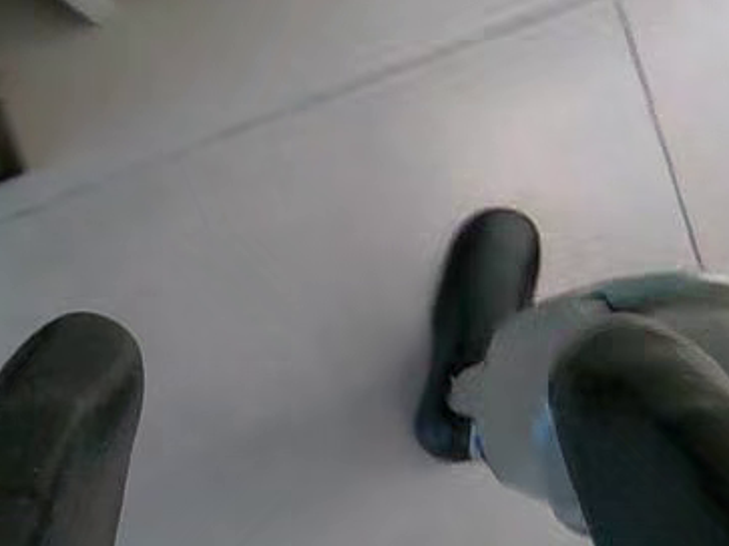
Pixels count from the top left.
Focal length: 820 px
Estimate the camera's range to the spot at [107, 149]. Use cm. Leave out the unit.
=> 60.5
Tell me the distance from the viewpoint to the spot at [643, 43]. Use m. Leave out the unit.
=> 0.615
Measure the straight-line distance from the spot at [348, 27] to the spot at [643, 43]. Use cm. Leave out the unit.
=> 21.2
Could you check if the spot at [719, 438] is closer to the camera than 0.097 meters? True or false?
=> True.
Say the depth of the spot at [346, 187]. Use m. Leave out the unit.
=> 0.607
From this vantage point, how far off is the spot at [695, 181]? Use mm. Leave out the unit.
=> 623
